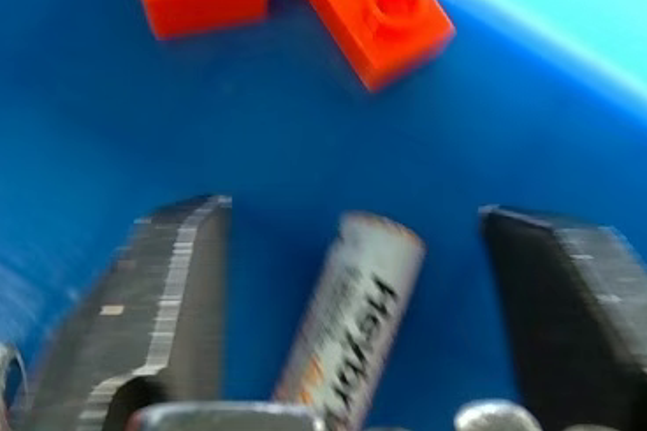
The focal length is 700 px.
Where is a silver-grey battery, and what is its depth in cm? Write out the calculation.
Pixel: (361, 317)
Edge pixels: (304, 318), (389, 351)
Size in the image = √((389 − 304)² + (351 − 318)²) = 91 px
Physical size ≈ 1.4 cm
Depth = focal length × physical size / size in the image = 700 × 1.4 / 91 = 10.8 cm
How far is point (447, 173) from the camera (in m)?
0.113
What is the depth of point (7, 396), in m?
0.096
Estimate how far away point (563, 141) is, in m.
0.115
